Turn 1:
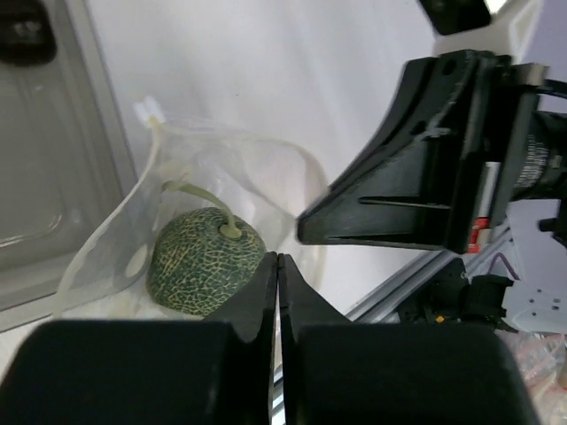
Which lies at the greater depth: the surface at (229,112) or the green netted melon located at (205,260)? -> the surface at (229,112)
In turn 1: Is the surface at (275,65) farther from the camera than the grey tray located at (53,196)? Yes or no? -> yes
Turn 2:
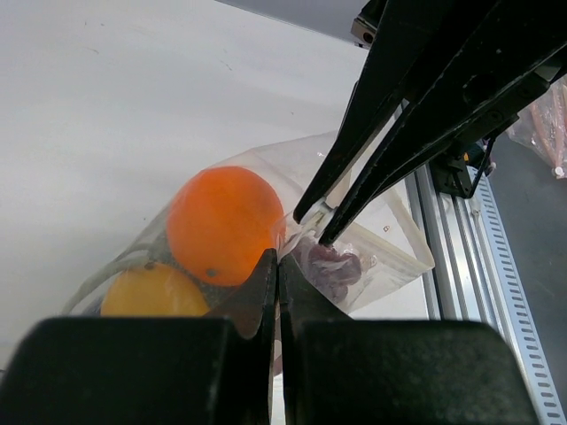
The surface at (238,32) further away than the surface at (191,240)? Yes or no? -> yes
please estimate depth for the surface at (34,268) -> 33 cm
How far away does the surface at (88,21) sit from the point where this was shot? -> 51 cm
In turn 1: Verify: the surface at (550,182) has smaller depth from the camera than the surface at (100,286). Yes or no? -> yes
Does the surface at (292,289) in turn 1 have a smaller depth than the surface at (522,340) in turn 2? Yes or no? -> yes
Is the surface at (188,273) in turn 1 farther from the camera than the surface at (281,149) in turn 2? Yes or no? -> no
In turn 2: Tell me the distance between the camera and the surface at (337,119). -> 56 cm
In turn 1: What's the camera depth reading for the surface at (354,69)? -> 57 cm
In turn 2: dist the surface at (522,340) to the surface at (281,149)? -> 41 cm
